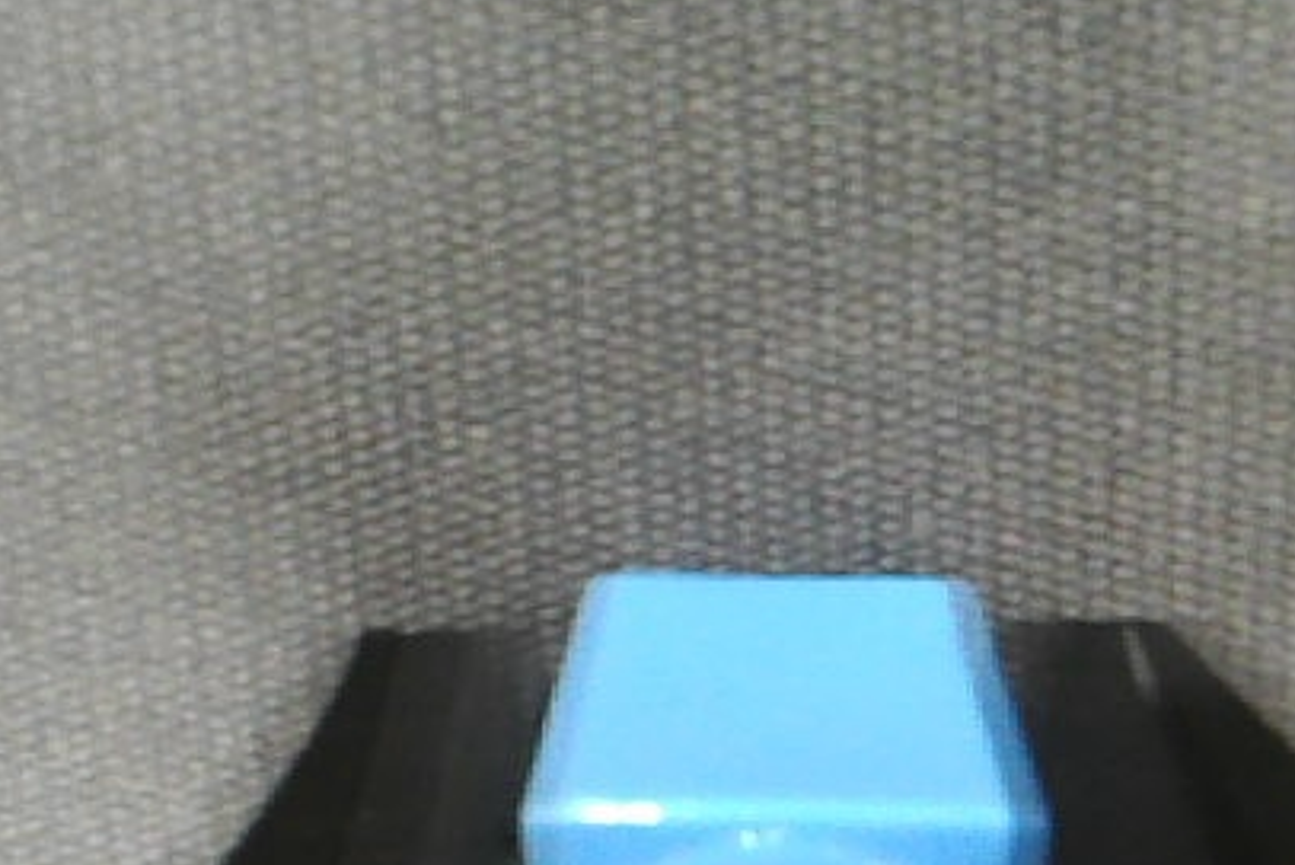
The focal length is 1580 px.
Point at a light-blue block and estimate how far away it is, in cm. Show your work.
Location: (783, 818)
Edges: (527, 855), (1044, 855)
Size in the image = 1044 − 527 = 517 px
Actual size ≈ 2.7 cm
Distance from the camera = focal length × actual size / size in the image = 1580 × 2.7 / 517 = 8.3 cm
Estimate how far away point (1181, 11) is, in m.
0.13
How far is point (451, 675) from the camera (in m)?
0.10
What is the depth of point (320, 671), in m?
0.14
